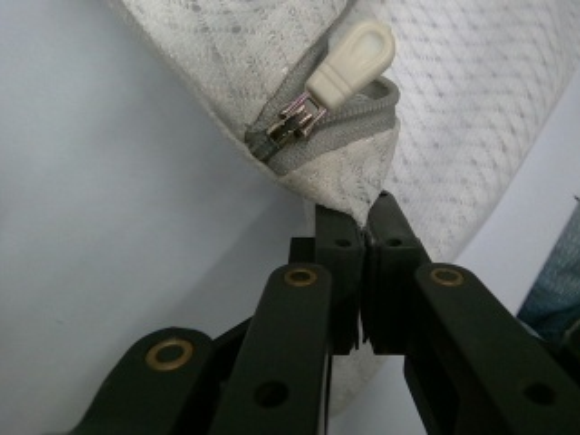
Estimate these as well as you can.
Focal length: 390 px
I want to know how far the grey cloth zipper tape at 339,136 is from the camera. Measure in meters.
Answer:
Depth: 0.090 m.
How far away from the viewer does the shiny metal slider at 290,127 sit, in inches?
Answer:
Depth: 3.4 in.
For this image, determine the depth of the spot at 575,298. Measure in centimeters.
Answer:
About 21.6 cm.
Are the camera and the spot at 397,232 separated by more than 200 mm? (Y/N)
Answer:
N
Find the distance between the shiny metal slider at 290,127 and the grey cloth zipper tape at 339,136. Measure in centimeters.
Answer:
It's about 1.2 cm.
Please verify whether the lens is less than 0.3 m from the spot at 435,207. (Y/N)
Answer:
Y
